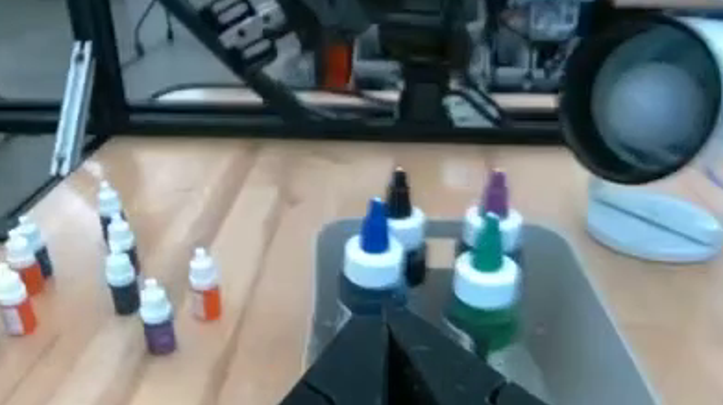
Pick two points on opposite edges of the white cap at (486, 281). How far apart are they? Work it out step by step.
Real span: about 2.8 cm
Edge pixels: (455, 277), (519, 286)
Span in the image = sqrt((519 - 455)^2 + (286 - 277)^2) = 65 px
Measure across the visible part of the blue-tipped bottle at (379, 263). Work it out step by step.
Real span: about 2.7 cm
Edge pixels: (344, 261), (403, 265)
Span in the image = sqrt((403 - 344)^2 + (265 - 261)^2) = 59 px
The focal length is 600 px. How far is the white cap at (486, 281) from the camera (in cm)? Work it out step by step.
Depth = focal length * real span / span in the image = 600 * 2.8 / 65 = 25.8 cm
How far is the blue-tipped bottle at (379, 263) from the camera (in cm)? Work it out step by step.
Depth = focal length * real span / span in the image = 600 * 2.7 / 59 = 27.5 cm
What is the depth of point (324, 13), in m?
0.353
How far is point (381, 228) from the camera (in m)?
0.276
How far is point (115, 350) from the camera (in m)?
0.372
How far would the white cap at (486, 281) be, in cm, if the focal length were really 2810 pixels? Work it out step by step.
Depth = focal length * real span / span in the image = 2810 * 2.8 / 65 = 121.0 cm
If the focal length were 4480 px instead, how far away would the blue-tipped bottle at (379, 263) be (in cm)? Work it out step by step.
Depth = focal length * real span / span in the image = 4480 * 2.7 / 59 = 205.0 cm
